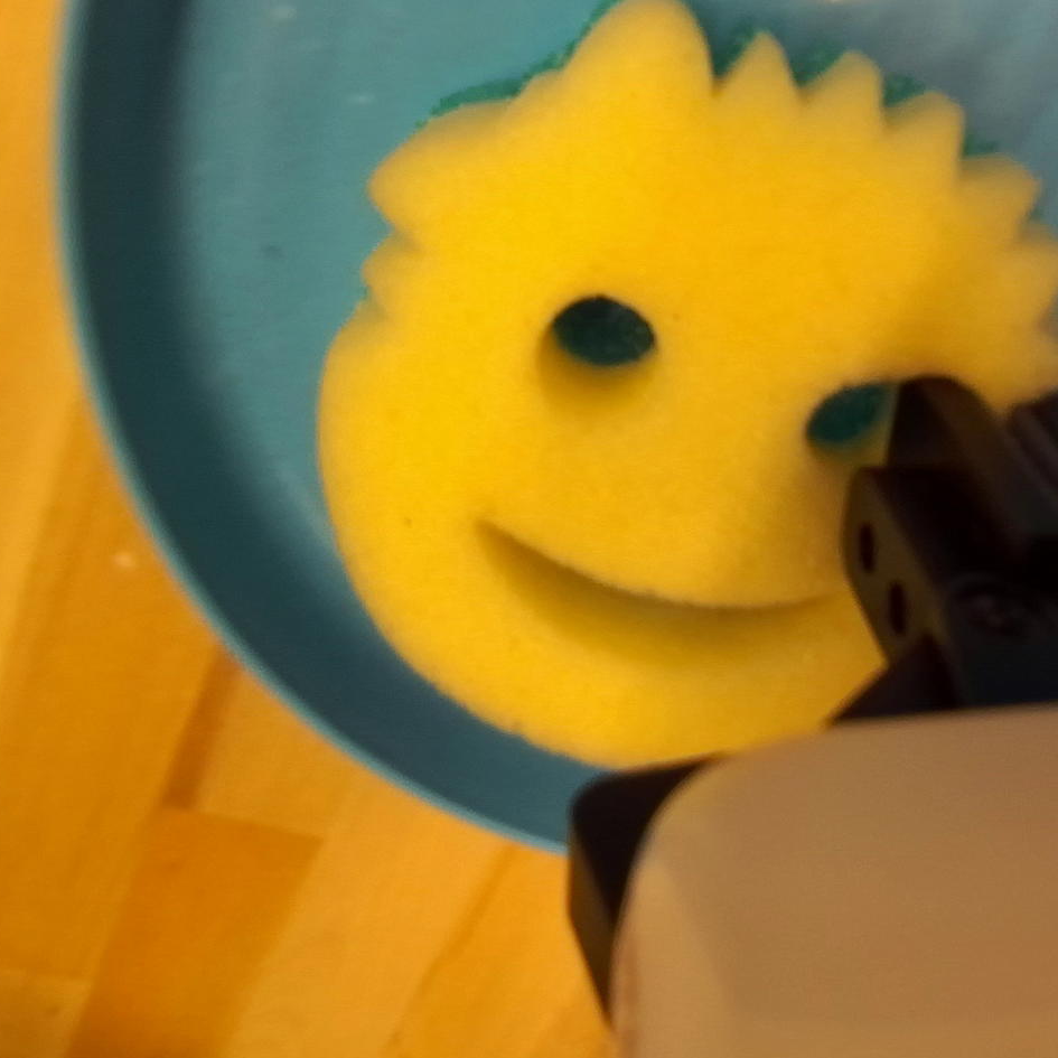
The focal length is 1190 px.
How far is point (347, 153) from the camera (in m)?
0.173
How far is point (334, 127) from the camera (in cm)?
17.1
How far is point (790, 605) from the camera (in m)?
0.171
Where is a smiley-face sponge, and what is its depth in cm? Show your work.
Location: (700, 251)
Opposite edges: (442, 690), (869, 64)
Size in the image = sqrt((869 - 442)**2 + (690 - 64)**2) = 758 px
True size ~ 10.1 cm
Depth = focal length * true size / size in the image = 1190 * 10.1 / 758 = 15.9 cm
